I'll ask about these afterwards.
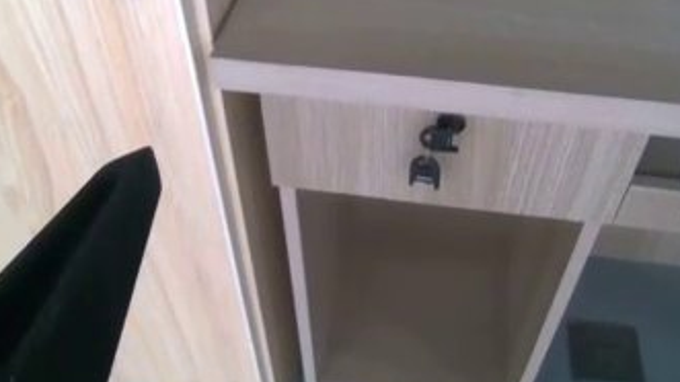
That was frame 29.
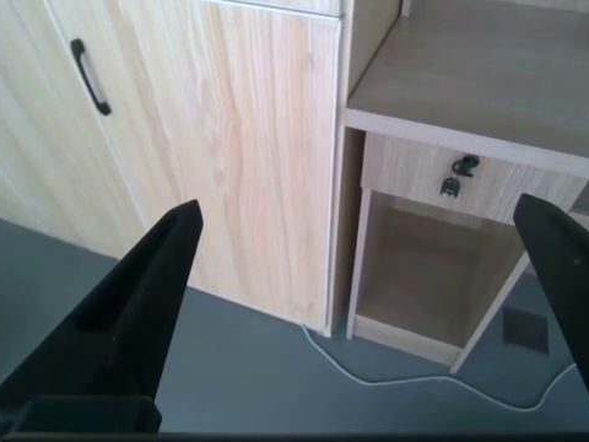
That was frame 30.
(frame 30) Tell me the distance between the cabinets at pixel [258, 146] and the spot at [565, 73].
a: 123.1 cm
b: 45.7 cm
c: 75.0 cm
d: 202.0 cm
b
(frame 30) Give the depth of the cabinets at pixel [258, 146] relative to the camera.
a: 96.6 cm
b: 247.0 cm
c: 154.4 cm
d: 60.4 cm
d
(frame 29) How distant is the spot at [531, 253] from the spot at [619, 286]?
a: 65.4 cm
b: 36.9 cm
b
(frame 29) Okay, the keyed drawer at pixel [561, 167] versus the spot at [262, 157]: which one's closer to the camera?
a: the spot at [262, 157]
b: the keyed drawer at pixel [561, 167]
b
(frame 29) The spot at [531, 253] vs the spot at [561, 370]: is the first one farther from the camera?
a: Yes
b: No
b
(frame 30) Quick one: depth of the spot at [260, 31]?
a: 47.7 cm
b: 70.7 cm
a
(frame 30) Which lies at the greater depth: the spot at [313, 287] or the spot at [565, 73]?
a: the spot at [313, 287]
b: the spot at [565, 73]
a
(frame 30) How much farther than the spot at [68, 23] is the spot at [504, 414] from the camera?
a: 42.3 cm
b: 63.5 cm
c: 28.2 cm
c
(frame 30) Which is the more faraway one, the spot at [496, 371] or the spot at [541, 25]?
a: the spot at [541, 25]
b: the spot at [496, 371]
b
